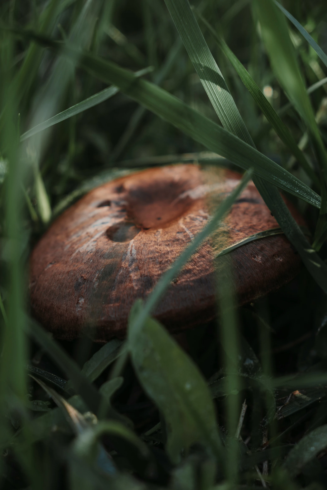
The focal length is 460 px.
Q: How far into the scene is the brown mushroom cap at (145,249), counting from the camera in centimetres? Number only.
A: 14.5
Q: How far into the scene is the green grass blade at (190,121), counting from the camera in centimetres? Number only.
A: 12.5
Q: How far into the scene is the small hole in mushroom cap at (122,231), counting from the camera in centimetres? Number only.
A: 16.4
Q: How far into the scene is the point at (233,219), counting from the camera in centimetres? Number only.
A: 15.3
